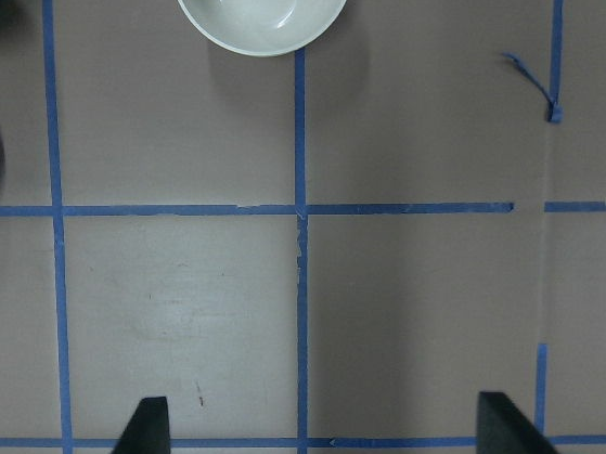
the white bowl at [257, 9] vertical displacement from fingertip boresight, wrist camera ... 22.2 cm up.
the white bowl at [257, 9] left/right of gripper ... Left.
